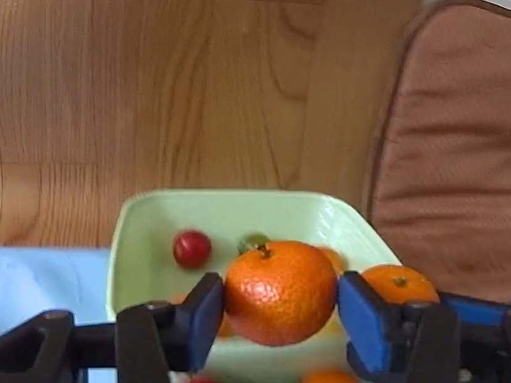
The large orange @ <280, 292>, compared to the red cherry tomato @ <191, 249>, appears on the right side in the image.
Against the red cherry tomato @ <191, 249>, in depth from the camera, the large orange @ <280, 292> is closer.
